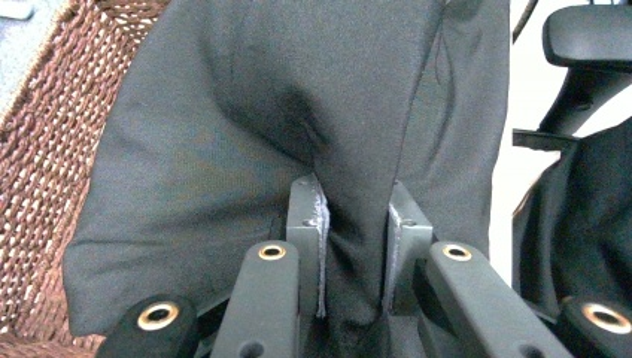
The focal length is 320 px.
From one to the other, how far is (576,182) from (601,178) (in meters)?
0.026

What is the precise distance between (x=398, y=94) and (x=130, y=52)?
0.472 m

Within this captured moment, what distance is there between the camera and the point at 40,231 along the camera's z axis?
355 millimetres

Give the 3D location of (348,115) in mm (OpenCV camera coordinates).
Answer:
(8, -16, 82)

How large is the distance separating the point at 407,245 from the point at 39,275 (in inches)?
17.53

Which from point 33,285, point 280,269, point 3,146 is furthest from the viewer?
point 33,285

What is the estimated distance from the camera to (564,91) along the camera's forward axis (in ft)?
1.701

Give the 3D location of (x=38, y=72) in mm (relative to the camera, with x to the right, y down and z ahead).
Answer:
(-279, -107, 322)

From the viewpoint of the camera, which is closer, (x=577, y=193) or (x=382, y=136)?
(x=382, y=136)

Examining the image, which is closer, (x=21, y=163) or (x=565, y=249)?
(x=21, y=163)

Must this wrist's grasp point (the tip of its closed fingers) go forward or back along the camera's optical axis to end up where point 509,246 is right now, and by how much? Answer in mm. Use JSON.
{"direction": "forward", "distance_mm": 221}

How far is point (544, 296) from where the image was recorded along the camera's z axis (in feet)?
1.225

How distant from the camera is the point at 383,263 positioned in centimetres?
8.2

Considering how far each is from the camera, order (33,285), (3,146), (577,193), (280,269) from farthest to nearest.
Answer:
(577,193) > (33,285) > (3,146) > (280,269)

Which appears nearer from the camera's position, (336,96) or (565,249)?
(336,96)

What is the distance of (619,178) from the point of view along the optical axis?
14.79 inches

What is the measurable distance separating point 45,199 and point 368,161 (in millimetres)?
413

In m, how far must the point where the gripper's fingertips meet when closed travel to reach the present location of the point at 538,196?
0.431

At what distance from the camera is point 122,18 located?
39.4 centimetres

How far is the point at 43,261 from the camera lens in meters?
0.363

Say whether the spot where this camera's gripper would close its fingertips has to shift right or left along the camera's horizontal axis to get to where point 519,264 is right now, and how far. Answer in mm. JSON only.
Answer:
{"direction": "right", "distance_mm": 251}

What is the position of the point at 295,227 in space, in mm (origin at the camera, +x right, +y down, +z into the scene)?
(-5, 11, 77)

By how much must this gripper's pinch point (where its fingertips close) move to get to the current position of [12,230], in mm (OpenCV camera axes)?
(-315, 44, 210)

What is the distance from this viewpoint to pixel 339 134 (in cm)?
8.3

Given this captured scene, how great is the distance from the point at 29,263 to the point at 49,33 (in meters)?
0.243

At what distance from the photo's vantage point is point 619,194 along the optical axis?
0.368 metres

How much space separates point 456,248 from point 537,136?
617mm
